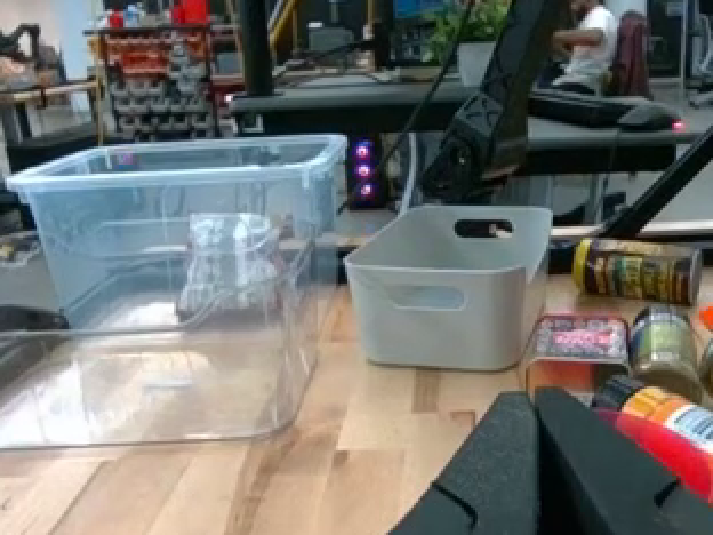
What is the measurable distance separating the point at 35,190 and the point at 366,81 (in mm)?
813

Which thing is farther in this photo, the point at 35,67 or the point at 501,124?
the point at 35,67

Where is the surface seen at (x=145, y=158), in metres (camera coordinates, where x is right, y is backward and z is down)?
(-0.203, -0.764, -0.106)

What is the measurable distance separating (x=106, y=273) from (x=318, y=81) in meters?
0.831

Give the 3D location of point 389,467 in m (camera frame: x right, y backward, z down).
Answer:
(0.020, -0.433, 0.118)

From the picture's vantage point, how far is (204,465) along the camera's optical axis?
18.15 inches

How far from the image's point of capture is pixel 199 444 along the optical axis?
485 millimetres

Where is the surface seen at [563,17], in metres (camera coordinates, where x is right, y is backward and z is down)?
(0.201, -0.702, -0.242)

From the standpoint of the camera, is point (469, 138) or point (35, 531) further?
point (469, 138)

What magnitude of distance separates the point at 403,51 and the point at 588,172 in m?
0.421

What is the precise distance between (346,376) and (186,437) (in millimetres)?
127

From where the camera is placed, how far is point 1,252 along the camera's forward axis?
2.005ft

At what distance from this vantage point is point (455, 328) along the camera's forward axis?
53.2 centimetres

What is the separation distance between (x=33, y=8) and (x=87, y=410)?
15.574 feet

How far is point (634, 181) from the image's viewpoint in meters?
1.235

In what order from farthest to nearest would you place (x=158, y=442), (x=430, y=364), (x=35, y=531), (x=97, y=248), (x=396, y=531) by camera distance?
(x=97, y=248)
(x=430, y=364)
(x=158, y=442)
(x=35, y=531)
(x=396, y=531)

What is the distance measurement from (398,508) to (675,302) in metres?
0.355

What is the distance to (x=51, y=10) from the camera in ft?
15.230

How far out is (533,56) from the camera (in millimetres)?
659

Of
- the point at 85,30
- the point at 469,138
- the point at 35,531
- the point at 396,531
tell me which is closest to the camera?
the point at 396,531

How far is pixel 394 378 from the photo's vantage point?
0.547m

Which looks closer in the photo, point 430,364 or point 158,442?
point 158,442

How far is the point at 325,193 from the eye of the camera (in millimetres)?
621
